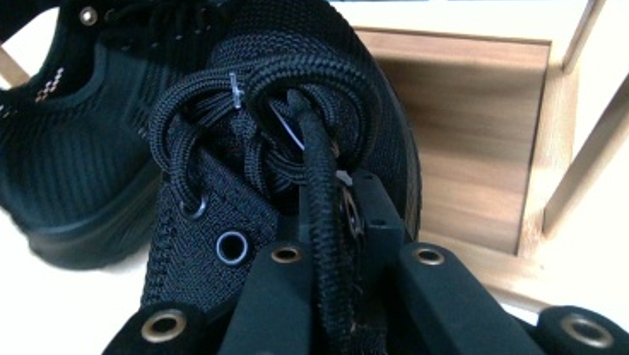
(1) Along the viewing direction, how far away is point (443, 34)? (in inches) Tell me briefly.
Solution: Point (443, 34) sits 12.4in from the camera.
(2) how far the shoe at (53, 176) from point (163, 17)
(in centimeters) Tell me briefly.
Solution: Measured point to point, the shoe at (53, 176) and point (163, 17) are 12.6cm apart.
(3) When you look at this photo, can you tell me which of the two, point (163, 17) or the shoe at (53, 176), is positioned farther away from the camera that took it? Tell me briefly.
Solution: Between point (163, 17) and the shoe at (53, 176), the object deeper in the scene is point (163, 17).
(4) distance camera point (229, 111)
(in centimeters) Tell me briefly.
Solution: In this image, the depth of point (229, 111) is roughly 11.3cm.
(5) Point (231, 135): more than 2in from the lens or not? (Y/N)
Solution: Y
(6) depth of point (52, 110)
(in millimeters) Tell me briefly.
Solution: The distance from the camera to point (52, 110) is 197mm.
